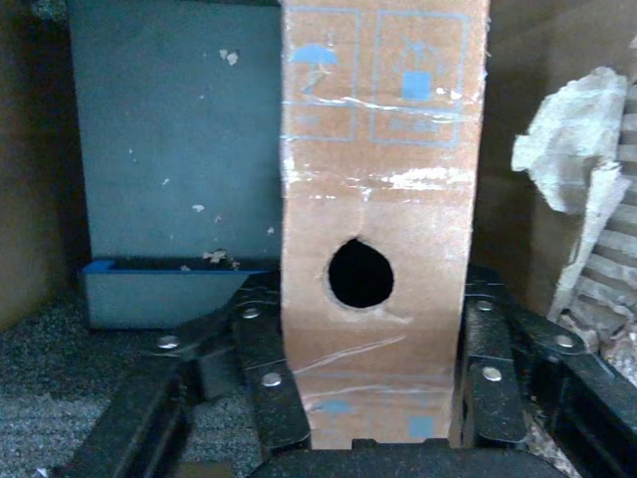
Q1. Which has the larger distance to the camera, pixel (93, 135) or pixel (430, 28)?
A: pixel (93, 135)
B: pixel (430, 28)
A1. A

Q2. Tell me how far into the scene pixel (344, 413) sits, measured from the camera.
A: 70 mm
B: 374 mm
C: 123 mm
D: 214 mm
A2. C

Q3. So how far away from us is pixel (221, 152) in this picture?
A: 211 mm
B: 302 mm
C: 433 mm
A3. B

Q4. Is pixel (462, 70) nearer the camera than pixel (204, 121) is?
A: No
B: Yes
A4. B

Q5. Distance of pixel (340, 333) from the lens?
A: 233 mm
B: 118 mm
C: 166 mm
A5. B

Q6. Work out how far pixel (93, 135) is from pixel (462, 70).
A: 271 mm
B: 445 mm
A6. A

